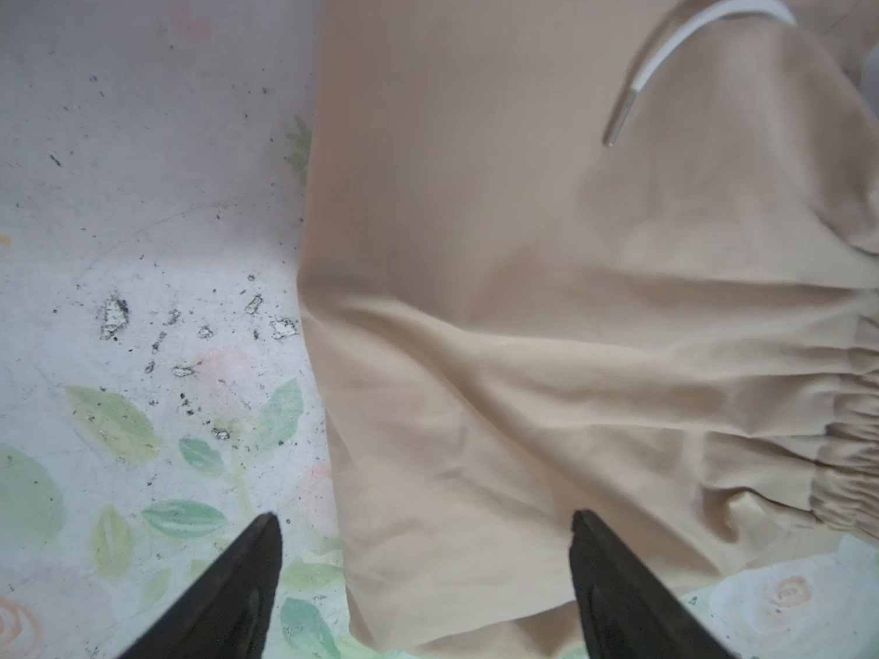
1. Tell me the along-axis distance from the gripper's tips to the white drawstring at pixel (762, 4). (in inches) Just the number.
4.3
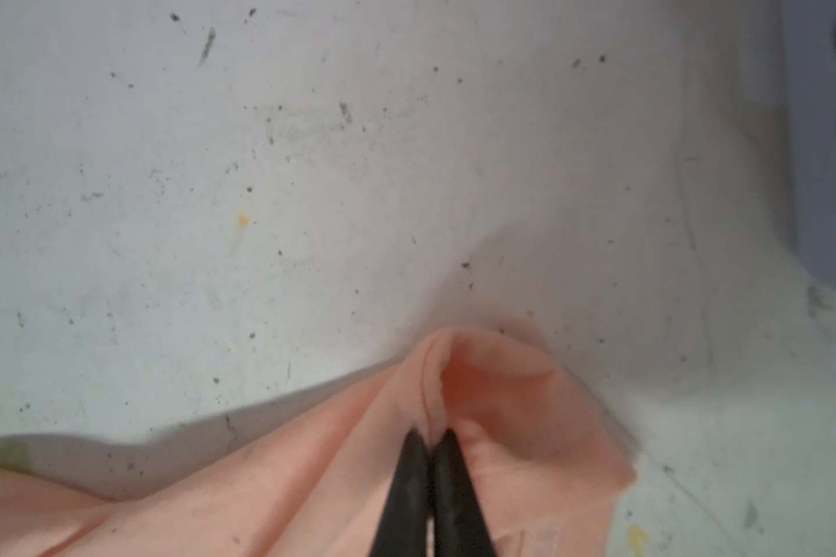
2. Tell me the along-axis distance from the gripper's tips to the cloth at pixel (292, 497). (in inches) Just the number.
0.4
